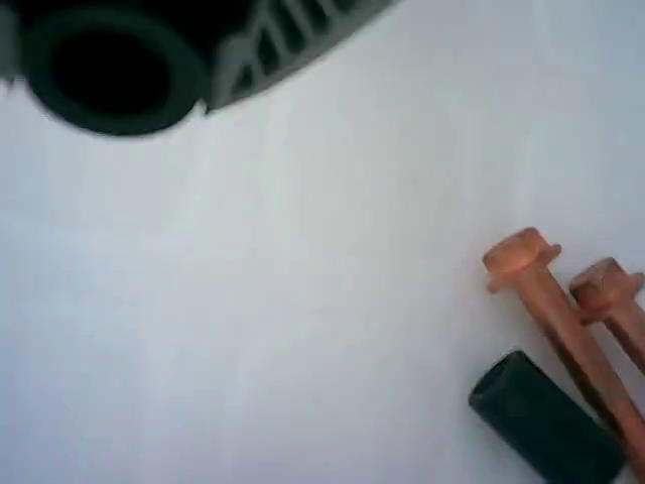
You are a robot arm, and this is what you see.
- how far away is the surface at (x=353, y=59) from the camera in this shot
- approx. 0.230 m
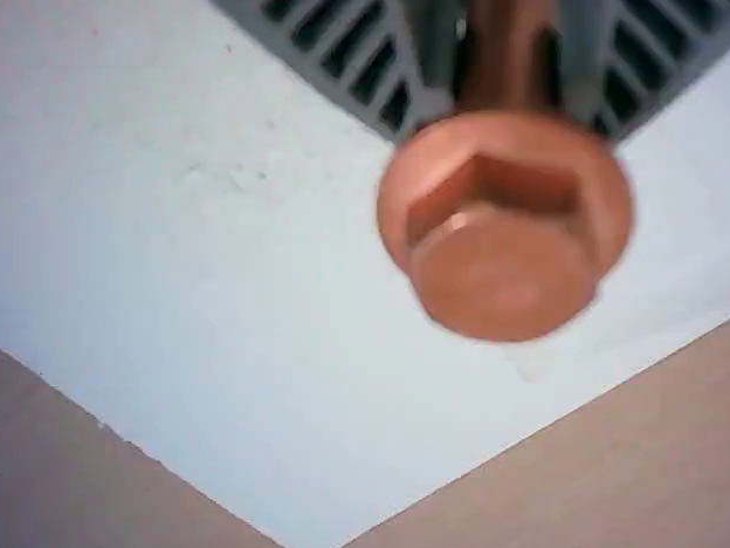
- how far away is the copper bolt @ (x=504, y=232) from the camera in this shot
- approx. 0.068 m
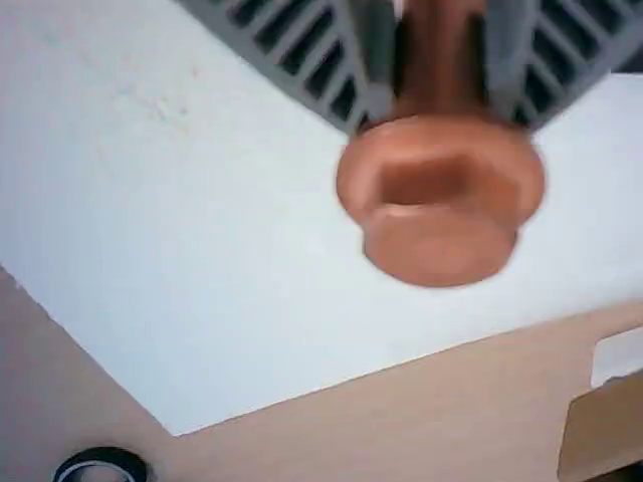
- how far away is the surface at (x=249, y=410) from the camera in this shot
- approx. 0.251 m
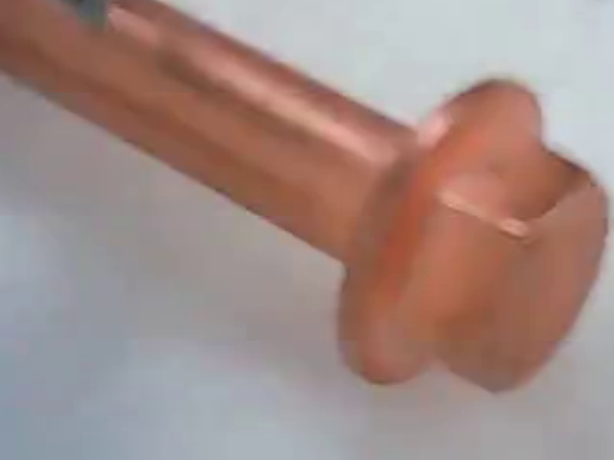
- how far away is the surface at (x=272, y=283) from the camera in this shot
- approx. 0.171 m
